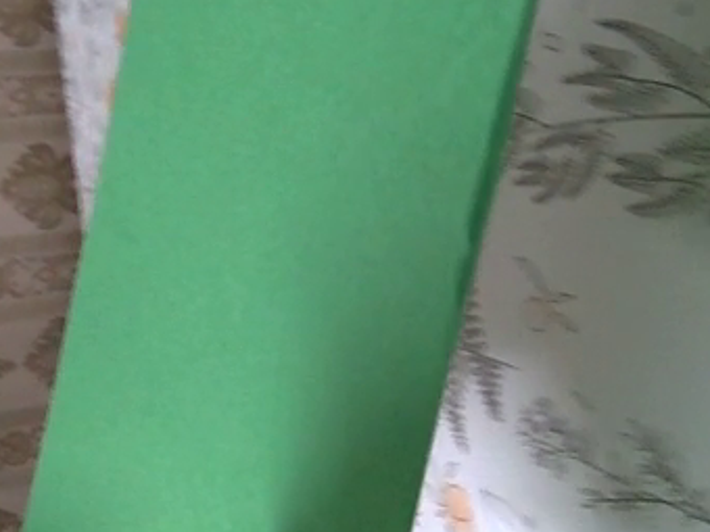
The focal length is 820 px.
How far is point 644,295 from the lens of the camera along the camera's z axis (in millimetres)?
160

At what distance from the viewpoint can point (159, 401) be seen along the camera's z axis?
110 millimetres

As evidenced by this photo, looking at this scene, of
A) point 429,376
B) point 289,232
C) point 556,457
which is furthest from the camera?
point 556,457

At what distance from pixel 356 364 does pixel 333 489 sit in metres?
0.01

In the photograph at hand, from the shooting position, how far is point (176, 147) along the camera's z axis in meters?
0.11

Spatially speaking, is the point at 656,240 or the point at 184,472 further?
the point at 656,240

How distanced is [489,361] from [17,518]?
0.59 m

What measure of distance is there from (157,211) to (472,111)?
5.7 cm

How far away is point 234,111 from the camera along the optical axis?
101mm

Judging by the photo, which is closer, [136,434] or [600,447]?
[136,434]

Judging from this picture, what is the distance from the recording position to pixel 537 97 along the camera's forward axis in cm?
17.8

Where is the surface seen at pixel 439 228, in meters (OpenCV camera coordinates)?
(0.007, -0.003, 0.071)

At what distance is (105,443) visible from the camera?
0.397 ft

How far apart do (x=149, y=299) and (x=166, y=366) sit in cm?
1.0

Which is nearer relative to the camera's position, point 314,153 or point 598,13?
point 314,153

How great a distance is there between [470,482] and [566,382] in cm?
5.0

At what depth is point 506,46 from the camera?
69 mm

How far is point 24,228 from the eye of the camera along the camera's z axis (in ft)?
2.09

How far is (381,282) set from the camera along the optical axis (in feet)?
0.25

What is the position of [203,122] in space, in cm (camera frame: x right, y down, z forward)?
(-2.0, -1.9, 10.6)

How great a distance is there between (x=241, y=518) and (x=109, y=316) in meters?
0.04

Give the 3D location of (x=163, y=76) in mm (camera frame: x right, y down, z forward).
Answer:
(-27, -27, 115)

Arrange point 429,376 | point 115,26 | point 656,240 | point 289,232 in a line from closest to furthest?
1. point 429,376
2. point 289,232
3. point 656,240
4. point 115,26
